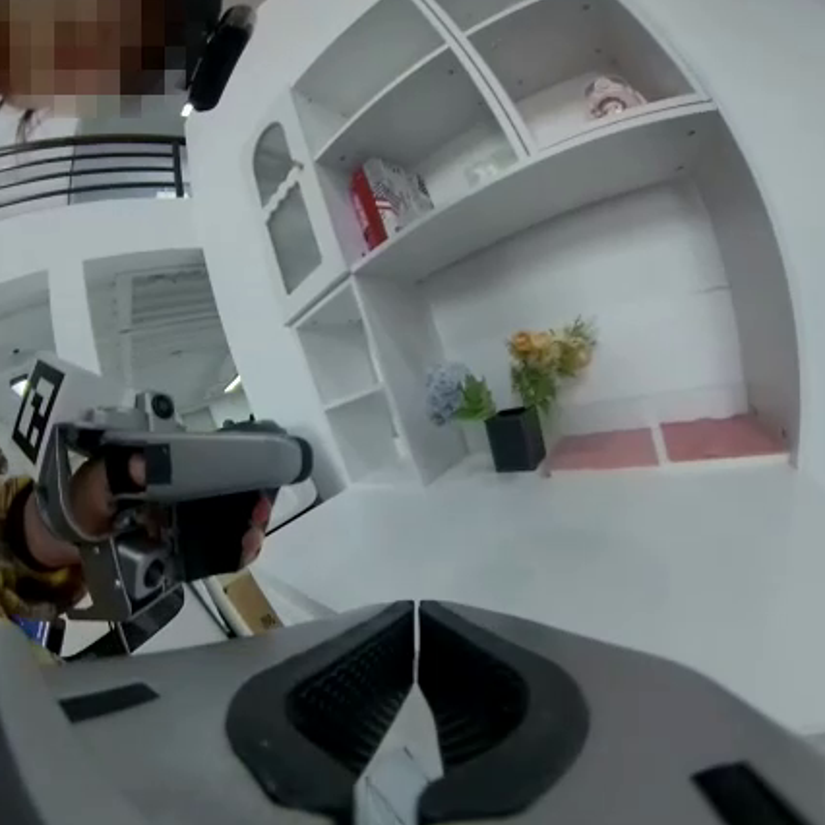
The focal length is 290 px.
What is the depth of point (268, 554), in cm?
56.1
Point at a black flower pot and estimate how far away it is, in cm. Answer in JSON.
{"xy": [514, 430], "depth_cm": 54.5}
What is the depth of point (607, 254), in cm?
46.4
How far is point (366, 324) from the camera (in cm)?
57.8
